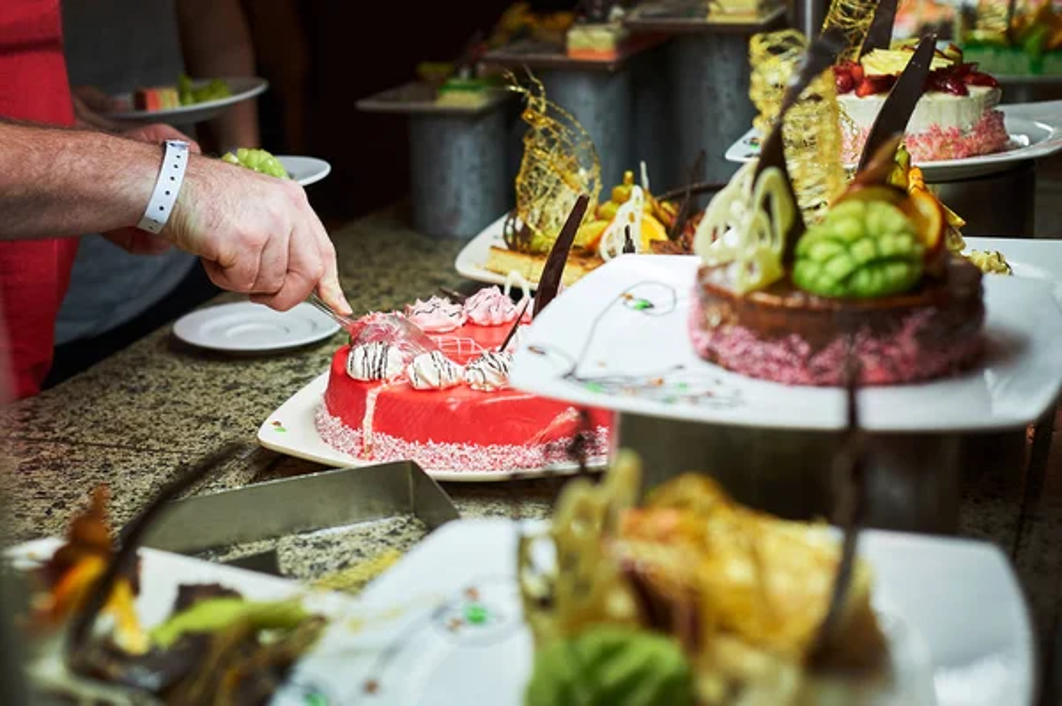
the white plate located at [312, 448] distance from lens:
63 inches.
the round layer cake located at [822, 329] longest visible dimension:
7 inches.
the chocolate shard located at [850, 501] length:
7 inches.
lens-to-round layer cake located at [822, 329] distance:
47 inches.
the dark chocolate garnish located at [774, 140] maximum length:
5 inches.
